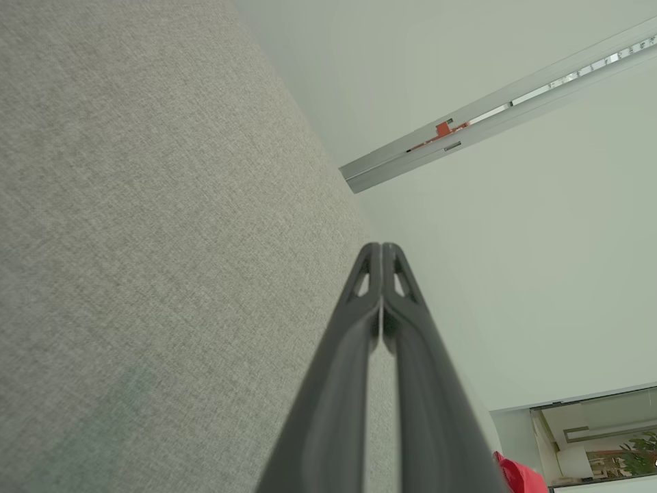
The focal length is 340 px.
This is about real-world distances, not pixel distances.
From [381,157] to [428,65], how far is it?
0.653 feet

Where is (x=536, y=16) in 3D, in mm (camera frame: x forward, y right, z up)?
(500, 347, 387)

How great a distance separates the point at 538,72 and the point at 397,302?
67.4 centimetres

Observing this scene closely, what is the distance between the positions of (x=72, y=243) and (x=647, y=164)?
869 millimetres

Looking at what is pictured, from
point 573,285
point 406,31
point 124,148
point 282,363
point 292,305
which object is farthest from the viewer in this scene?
point 573,285

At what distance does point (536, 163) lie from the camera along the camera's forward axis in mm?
630

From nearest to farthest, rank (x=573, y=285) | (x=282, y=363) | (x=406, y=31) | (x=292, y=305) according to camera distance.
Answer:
(x=282, y=363), (x=292, y=305), (x=406, y=31), (x=573, y=285)

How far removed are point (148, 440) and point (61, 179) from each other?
0.386 ft

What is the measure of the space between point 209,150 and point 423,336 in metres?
0.20

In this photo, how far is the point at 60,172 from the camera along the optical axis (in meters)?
0.15

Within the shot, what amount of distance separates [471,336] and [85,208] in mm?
974

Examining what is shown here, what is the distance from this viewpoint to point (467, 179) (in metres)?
0.69

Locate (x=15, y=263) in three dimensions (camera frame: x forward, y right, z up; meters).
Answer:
(0.133, -0.115, -0.006)

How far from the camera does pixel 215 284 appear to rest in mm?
198

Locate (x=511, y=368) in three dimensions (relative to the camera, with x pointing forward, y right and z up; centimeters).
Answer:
(97.6, 56.1, -37.7)

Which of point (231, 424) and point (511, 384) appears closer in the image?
point (231, 424)

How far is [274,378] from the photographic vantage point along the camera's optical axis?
0.694ft

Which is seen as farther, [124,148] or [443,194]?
[443,194]

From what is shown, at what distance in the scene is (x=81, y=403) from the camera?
0.14 metres

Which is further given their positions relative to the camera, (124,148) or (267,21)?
(267,21)

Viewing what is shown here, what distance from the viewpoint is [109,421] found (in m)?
0.14

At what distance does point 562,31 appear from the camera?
1.645ft

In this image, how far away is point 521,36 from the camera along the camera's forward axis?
521 mm
